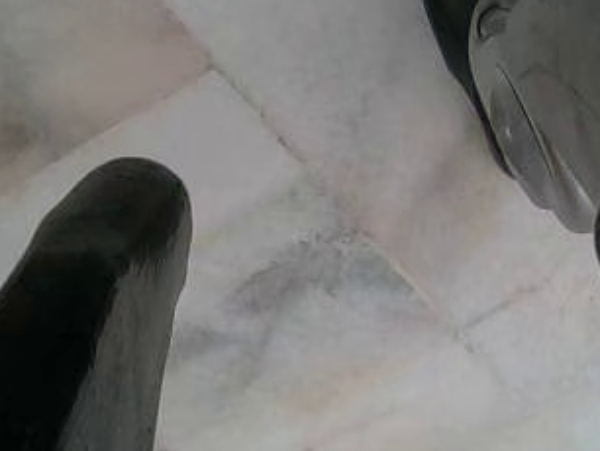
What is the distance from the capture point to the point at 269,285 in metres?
0.646

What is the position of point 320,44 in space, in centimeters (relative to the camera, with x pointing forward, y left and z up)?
(57.7, -1.6, 13.4)

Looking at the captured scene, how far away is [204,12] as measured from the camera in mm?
576

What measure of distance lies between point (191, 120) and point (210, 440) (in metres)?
0.282

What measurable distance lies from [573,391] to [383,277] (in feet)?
0.615

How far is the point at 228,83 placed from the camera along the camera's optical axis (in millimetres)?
593

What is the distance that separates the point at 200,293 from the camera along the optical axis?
653 millimetres

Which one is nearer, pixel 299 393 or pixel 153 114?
pixel 153 114

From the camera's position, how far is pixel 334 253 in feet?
2.073

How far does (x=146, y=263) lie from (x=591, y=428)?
0.659m

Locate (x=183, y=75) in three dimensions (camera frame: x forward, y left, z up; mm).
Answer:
(595, 87, 113)

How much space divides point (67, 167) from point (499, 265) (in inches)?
13.70

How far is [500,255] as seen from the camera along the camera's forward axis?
0.620 meters

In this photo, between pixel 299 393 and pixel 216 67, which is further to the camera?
pixel 299 393

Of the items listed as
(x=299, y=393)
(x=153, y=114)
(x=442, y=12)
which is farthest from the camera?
(x=299, y=393)

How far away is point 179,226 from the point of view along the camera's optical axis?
10.2 cm

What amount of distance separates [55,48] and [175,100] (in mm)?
95

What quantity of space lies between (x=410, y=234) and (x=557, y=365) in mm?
167

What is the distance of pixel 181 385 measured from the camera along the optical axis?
68.2 cm

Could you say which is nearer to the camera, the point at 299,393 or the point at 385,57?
the point at 385,57

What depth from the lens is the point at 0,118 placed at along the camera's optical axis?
609mm

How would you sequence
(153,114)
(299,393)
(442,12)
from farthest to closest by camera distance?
(299,393) > (153,114) > (442,12)

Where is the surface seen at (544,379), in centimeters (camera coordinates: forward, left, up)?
(65.2, -20.3, -12.8)
